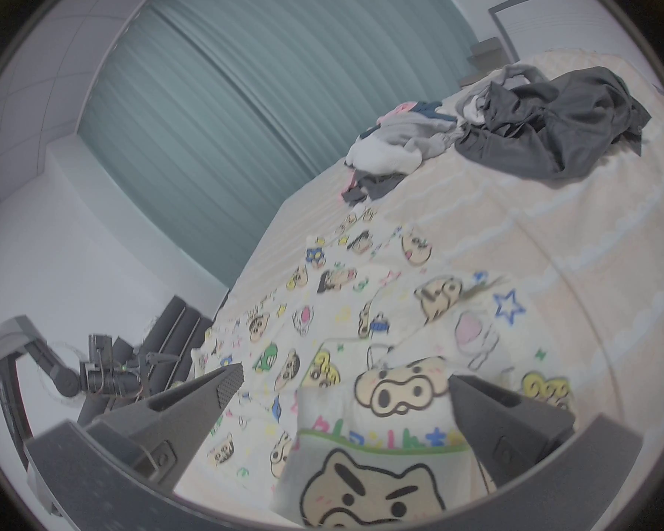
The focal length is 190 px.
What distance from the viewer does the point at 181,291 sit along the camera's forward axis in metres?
1.614

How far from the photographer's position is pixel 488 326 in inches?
4.45

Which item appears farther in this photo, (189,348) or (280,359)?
(189,348)

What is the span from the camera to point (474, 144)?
0.932 feet

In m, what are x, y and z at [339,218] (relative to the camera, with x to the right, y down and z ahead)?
(0.018, -0.110, 0.439)

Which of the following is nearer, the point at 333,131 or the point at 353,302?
the point at 353,302

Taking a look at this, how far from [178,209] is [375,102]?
6.252 feet

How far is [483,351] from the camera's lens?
0.341 ft

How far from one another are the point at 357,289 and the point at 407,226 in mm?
103

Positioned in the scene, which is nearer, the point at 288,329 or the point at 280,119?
the point at 288,329

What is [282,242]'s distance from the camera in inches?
24.16

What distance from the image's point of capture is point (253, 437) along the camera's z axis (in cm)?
15.9

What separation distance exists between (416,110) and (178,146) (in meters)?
1.772

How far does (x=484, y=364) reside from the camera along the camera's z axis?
0.322ft

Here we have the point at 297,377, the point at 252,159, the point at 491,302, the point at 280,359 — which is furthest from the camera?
the point at 252,159

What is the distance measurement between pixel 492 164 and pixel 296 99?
1389mm

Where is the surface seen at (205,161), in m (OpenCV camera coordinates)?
(-1.027, -0.861, 1.278)

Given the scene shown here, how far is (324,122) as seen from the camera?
3.845 feet

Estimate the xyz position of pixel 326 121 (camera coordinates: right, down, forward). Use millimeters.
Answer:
(-33, -1016, 1166)

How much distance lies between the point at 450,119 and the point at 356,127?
1.082 meters

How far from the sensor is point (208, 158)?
4.162 feet

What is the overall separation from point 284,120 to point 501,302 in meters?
1.542

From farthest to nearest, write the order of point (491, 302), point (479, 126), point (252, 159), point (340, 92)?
point (252, 159) → point (340, 92) → point (479, 126) → point (491, 302)
